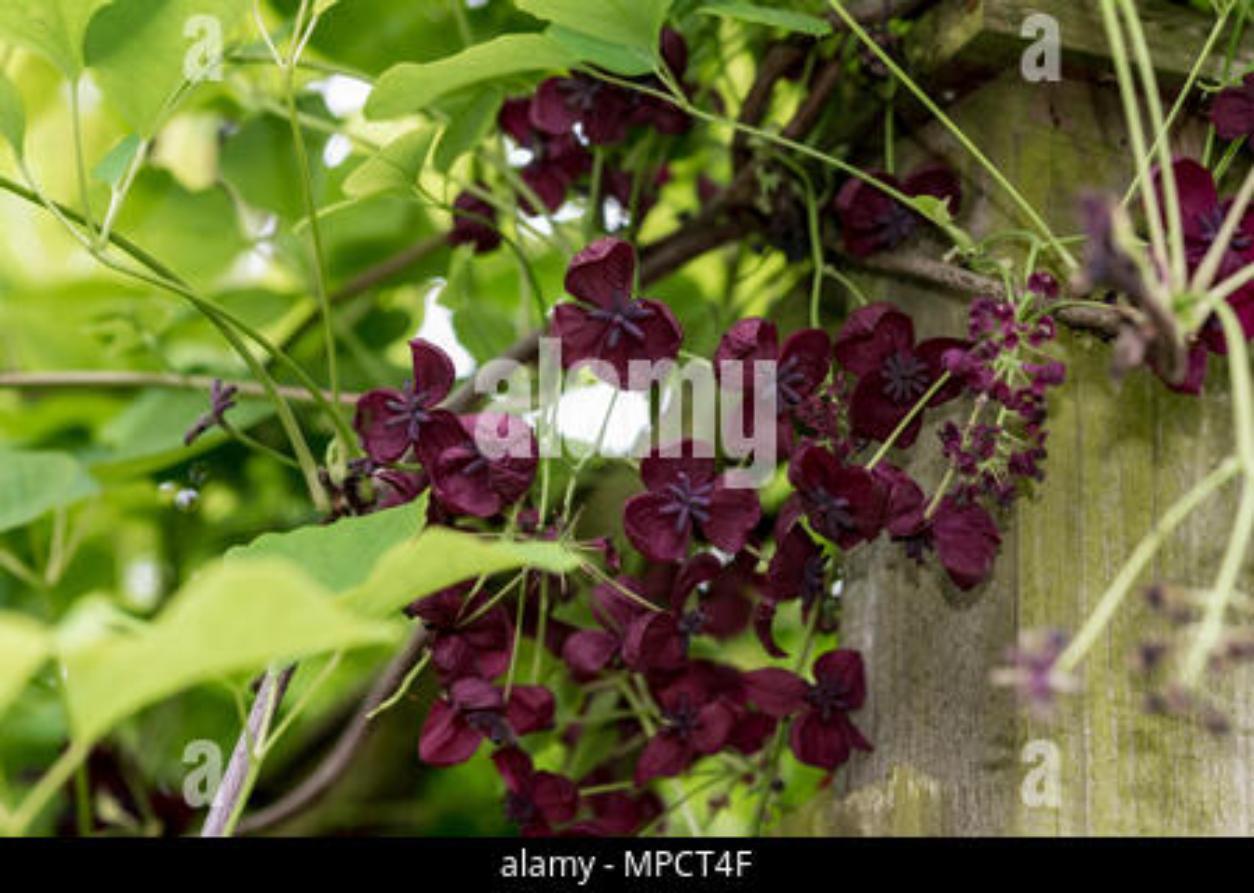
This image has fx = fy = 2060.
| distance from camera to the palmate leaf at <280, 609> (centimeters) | 33.1 |
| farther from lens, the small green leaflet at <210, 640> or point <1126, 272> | point <1126, 272> |
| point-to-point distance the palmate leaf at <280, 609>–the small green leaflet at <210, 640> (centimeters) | 1.3 |
